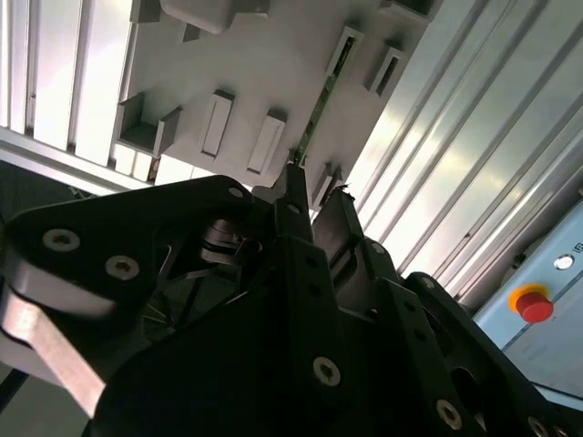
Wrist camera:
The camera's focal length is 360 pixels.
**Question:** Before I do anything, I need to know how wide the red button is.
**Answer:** 1.1 in

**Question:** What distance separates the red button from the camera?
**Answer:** 13.2 in

